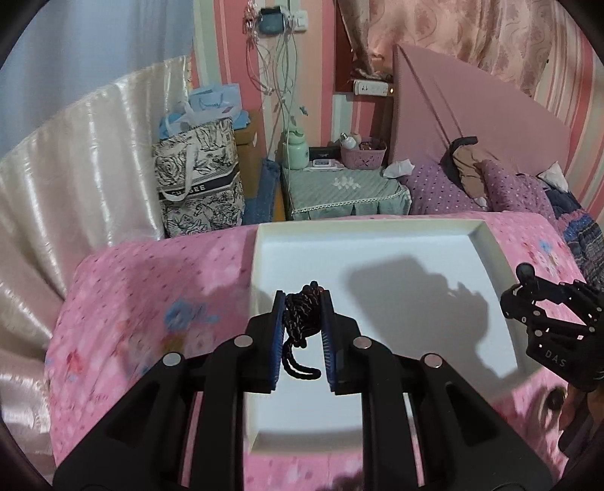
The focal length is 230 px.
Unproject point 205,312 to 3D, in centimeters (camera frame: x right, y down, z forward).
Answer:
(-10.4, 7.7, 22.8)

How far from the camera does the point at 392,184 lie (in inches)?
35.03

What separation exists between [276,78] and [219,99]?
23.6 centimetres

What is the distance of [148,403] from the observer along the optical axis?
0.04 meters

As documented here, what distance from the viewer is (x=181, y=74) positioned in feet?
2.12

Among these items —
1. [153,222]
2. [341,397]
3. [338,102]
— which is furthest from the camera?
[338,102]

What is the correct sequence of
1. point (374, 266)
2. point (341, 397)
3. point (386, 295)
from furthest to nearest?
point (374, 266)
point (386, 295)
point (341, 397)

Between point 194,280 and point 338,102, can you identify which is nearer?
point 194,280

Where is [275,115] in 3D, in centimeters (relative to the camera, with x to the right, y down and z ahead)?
(-11.0, -52.3, 86.8)

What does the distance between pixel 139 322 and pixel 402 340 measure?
29.3 centimetres

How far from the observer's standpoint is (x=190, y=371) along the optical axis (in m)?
0.06

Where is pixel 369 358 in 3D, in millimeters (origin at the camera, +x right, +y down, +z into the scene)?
(22, 39, 68)

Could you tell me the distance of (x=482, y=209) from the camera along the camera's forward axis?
74.2cm

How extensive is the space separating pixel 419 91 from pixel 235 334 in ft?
3.32

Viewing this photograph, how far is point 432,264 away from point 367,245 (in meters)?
0.09

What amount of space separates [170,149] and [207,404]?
0.60m

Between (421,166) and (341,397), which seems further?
(421,166)

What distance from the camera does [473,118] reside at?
2.549 ft

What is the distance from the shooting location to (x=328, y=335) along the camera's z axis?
0.273ft

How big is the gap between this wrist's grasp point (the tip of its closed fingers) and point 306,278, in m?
0.13

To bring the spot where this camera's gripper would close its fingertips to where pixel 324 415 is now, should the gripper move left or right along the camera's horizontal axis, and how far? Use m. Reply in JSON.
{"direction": "right", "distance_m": 0.021}

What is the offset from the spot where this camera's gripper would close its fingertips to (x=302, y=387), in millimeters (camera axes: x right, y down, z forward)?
(1, 100, 55)

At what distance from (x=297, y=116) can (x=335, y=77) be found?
0.24 metres

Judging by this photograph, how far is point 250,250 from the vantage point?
28.6cm

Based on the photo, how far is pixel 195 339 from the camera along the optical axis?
0.21 meters

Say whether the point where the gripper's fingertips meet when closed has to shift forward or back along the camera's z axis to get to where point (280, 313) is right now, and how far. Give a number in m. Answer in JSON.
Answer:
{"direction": "back", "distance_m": 0.031}
